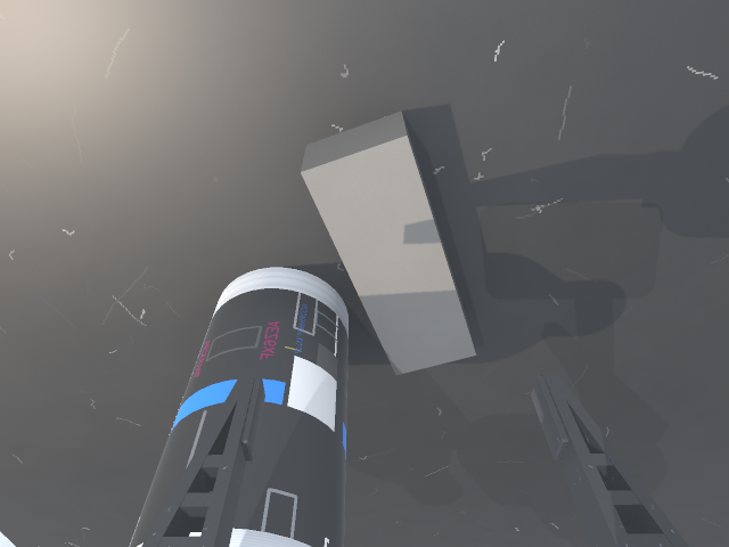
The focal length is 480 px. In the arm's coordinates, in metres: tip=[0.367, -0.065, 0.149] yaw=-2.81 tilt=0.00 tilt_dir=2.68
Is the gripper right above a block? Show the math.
Block: at (390, 242)
Going straight down, the gripper lands at: (386, 246)
Gap right in the picture: about 0.002 m
Gap up in the picture: about 0.002 m
Picture right, in the arm's axes = (cos(yaw), sin(yaw)) = (cos(-2.81), sin(-2.81)) = (-0.946, -0.326)
Picture up, in the arm's axes = (-sin(yaw), cos(yaw)) = (0.326, -0.946)
Move = gap right * picture right + gap up * picture up = 0.002 * (-0.946, -0.326) + 0.002 * (0.326, -0.946) = (-0.001, -0.003) m
Target = tip + move = (0.367, -0.065) + (-0.001, -0.003) = (0.366, -0.068) m
Distance to move = sqrt((-0.001)^2 + (-0.003)^2) = 0.003 m
Lined up (within 0.02 m)? 0.003 < 0.02, so yes
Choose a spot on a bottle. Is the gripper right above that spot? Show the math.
Bottle: at (299, 413)
Going straight down, the gripper lands at: (386, 246)
Gap right in the picture: about -0.029 m
Gap up in the picture: about -0.031 m
Picture right, in the arm's axes = (cos(yaw), sin(yaw)) = (cos(-2.81), sin(-2.81)) = (-0.946, -0.326)
Picture up, in the arm's axes = (-sin(yaw), cos(yaw)) = (0.326, -0.946)
Move = gap right * picture right + gap up * picture up = -0.029 * (-0.946, -0.326) + (-0.031) * (0.326, -0.946) = (0.017, 0.039) m
Target = tip + move = (0.367, -0.065) + (0.017, 0.039) = (0.384, -0.026) m
Distance to move = sqrt(0.017^2 + 0.039^2) = 0.043 m
Lined up (within 0.02 m)? 0.043 >= 0.02, so no
